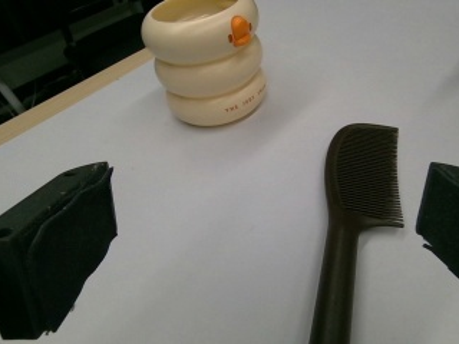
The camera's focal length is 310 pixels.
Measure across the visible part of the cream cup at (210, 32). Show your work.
Actual span ≈ 9.6 cm
Edges: (141, 32), (254, 32)
Span in the image = 254 - 141 = 113 px
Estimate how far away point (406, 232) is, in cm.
19.3
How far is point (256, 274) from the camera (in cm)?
18.7
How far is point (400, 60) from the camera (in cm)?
33.8
